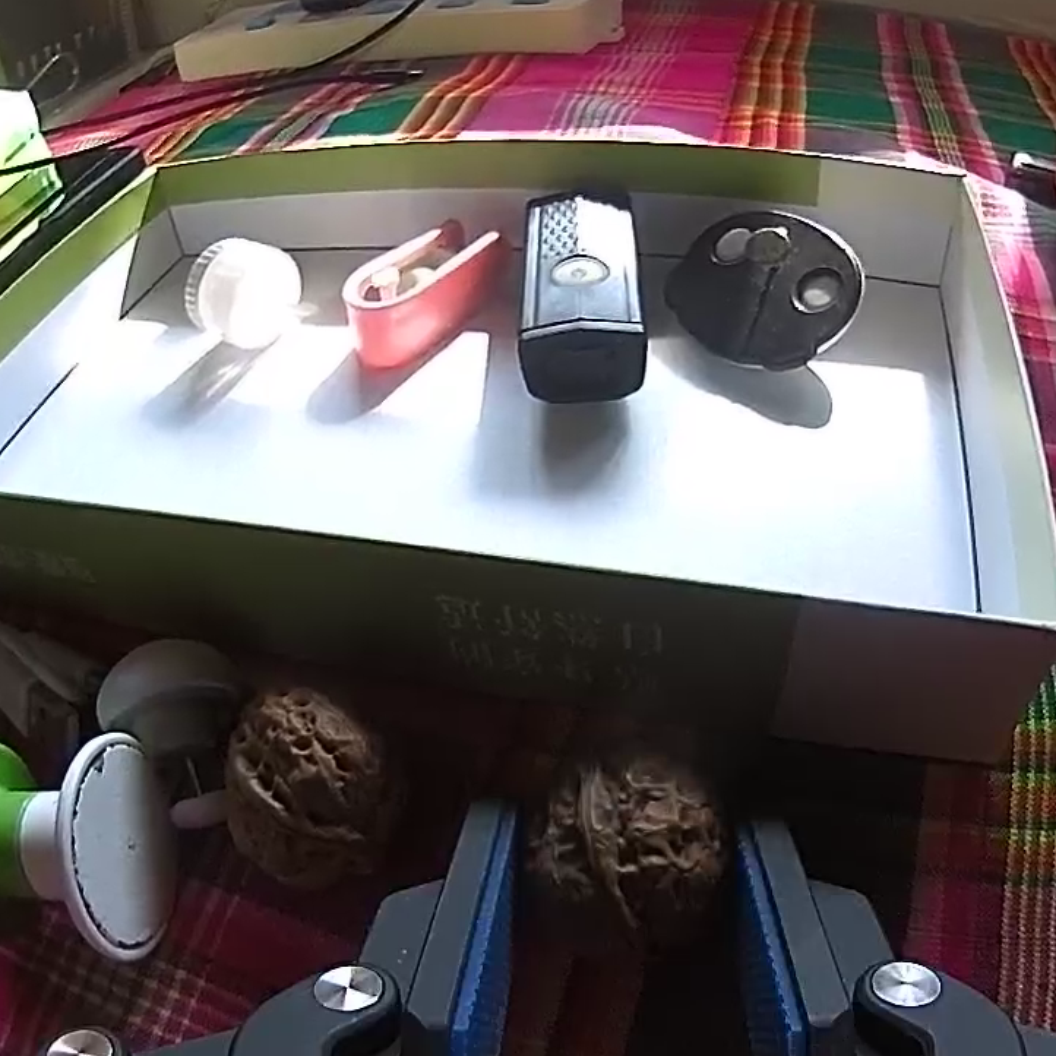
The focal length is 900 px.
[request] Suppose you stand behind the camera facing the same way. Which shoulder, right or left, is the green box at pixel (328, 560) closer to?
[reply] left
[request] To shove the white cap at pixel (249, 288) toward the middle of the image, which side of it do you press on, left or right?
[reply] left
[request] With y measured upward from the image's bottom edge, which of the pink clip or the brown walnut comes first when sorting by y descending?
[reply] the pink clip
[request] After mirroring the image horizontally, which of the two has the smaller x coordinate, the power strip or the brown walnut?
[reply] the brown walnut
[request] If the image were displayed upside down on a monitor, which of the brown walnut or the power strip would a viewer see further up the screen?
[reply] the brown walnut
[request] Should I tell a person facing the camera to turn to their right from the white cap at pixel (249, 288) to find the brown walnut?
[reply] no
